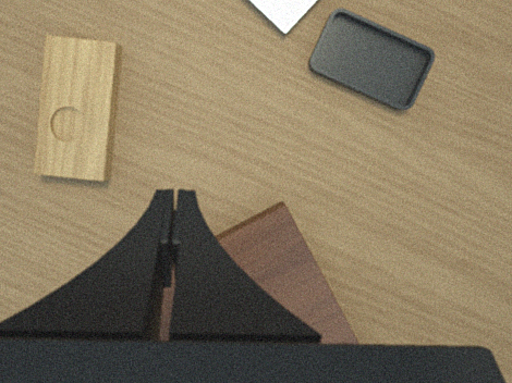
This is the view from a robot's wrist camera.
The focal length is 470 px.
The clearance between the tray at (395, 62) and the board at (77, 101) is 12.1 cm.
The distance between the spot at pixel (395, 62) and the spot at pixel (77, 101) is 20.2 cm.
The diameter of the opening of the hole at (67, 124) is 2.2 cm.
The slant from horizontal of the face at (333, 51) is 0°.
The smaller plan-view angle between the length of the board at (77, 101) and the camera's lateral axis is 84°.
